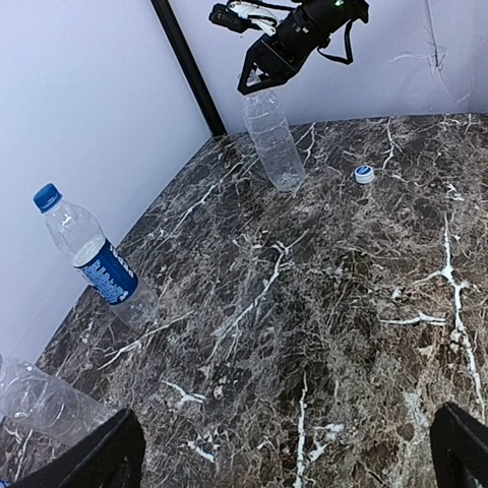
**For someone looking through this camera's viewfinder, is the cap @ 48,195 on their right or left?**
left

**With a dark bar growing down from the image's top, would the glossy blue label @ 109,273 stay uncovered longer than the cap @ 48,195?**
yes

**If a crop mistakenly cut the blue-labelled bottle @ 75,229 out of the photo, which half was kept, right or left?**
right

**If someone slid the glossy blue label @ 109,273 farther out on the gripper's same side, would it move left or right as seen by the camera?**
left

**Of the two upright gridlines in a rule-of-thirds overlay, which one, right or left, is closer to the blue-labelled bottle @ 75,229?**
left

**Were the photo reflected across its vertical midline, where would the cap @ 48,195 end up, right or left?**
right

